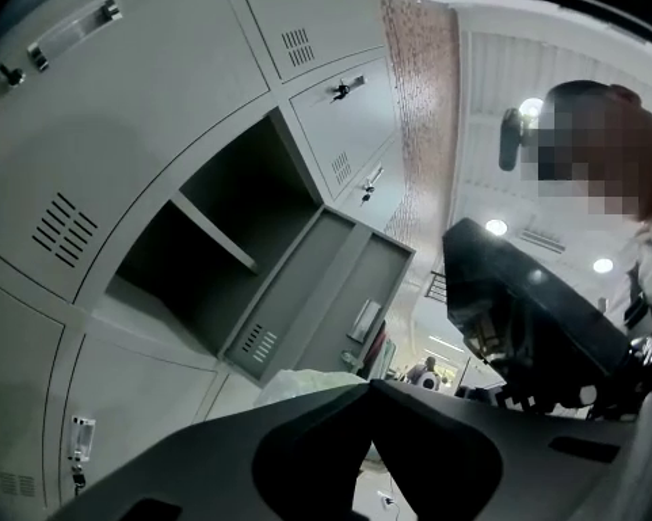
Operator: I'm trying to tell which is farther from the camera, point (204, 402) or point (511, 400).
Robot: point (204, 402)
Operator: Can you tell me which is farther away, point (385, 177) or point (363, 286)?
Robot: point (385, 177)
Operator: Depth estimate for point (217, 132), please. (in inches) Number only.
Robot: 11
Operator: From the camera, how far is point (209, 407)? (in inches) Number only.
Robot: 15
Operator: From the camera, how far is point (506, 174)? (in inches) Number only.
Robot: 115
